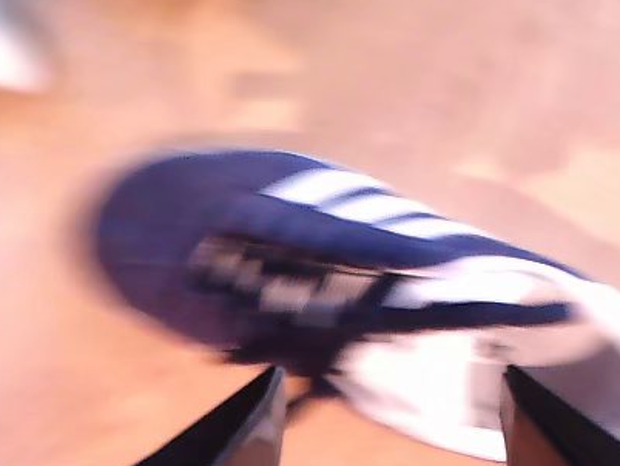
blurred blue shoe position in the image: (341, 284)
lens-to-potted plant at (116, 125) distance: Not in frame
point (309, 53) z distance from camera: 0.35 metres
